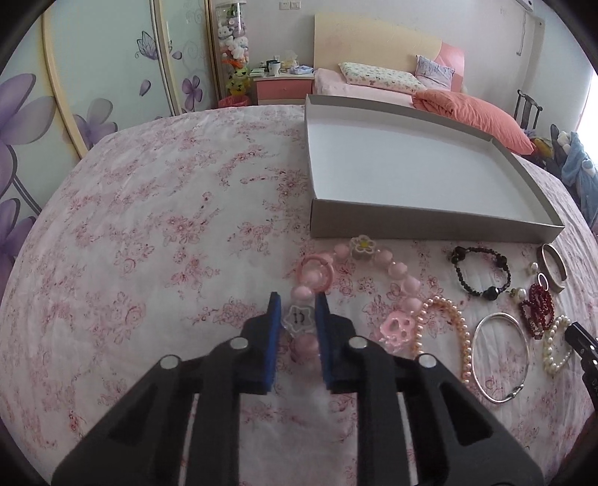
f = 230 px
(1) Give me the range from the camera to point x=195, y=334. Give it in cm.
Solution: 11.4 centimeters
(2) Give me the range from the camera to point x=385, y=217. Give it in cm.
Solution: 13.4 centimeters
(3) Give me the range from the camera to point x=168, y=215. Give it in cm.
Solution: 16.7 centimeters
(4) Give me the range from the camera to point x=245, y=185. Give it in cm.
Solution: 18.7 centimeters
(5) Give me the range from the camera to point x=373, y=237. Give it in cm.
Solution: 15.2 centimeters
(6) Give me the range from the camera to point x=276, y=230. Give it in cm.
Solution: 15.9 centimeters
